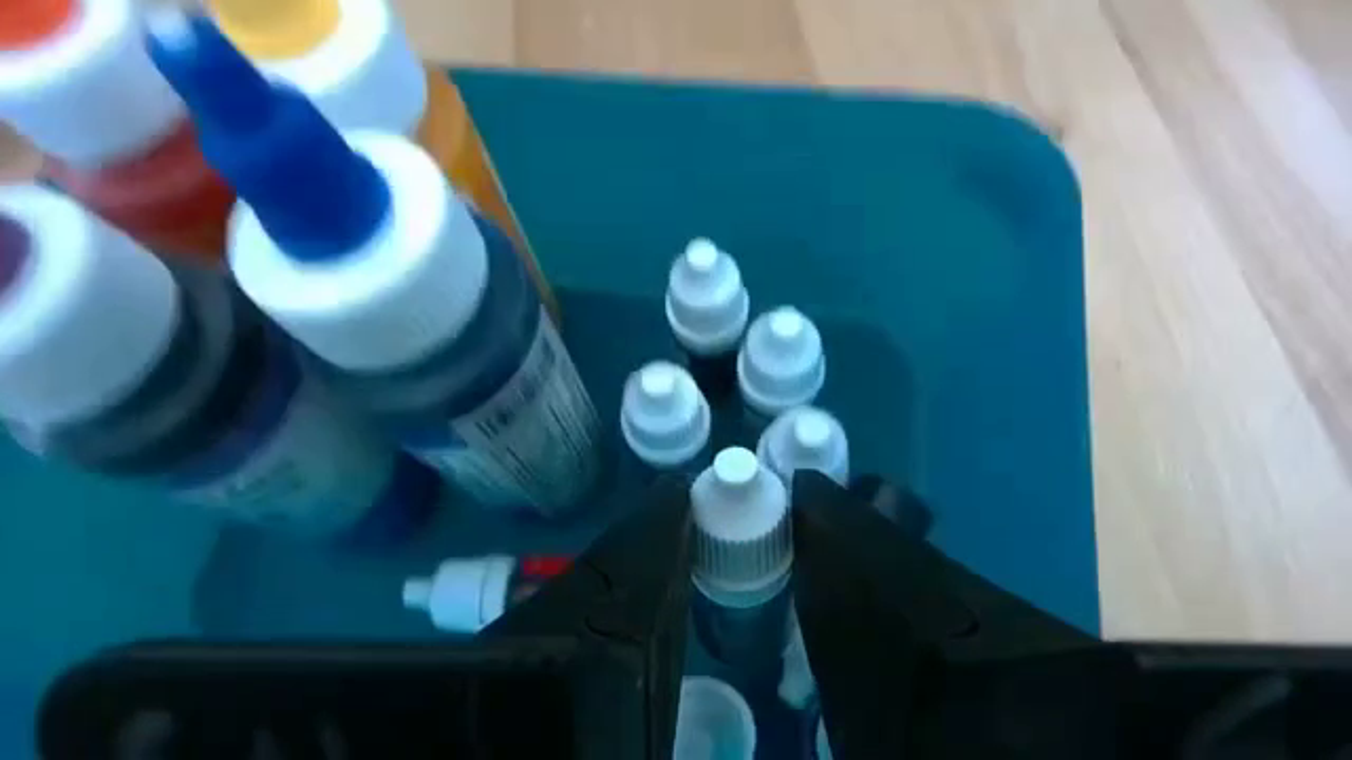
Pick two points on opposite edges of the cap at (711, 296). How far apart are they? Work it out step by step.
Real size: about 1.6 cm
Edge pixels: (666, 296), (746, 296)
Size in the image = 746 - 666 = 80 px
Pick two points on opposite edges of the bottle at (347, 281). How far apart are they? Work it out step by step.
Real size: about 2.6 cm
Edge pixels: (291, 335), (447, 187)
Size in the image = sqrt((447 - 291)^2 + (335 - 187)^2) = 215 px
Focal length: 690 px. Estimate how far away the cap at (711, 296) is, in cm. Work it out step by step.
Distance from the camera = focal length * real size / size in the image = 690 * 1.6 / 80 = 13.8 cm
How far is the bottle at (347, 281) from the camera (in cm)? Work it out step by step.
Distance from the camera = focal length * real size / size in the image = 690 * 2.6 / 215 = 8.3 cm
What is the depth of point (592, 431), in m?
0.147
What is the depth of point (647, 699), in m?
0.049
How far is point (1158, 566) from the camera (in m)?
0.154
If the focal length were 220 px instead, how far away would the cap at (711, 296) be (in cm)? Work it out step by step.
Distance from the camera = focal length * real size / size in the image = 220 * 1.6 / 80 = 4.4 cm
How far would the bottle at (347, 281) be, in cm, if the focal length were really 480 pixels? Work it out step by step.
Distance from the camera = focal length * real size / size in the image = 480 * 2.6 / 215 = 5.8 cm
